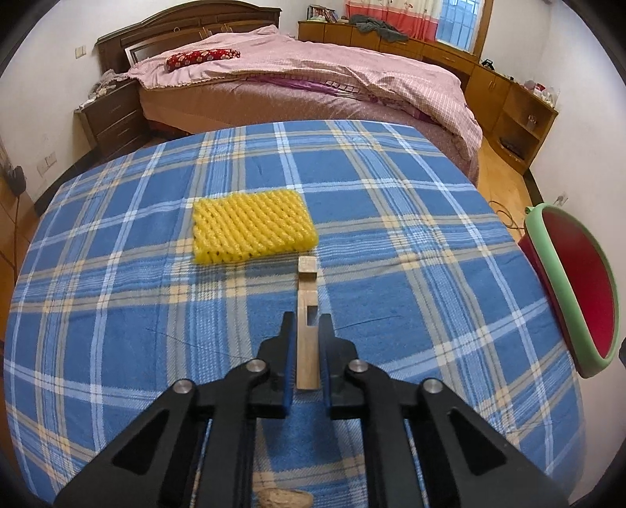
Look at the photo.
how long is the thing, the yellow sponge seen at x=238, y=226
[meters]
0.077 meters

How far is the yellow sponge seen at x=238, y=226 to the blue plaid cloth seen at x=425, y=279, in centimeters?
12.8 centimeters

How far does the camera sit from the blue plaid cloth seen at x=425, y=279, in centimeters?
14.9 centimeters

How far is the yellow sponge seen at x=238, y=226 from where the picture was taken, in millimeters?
147 millimeters

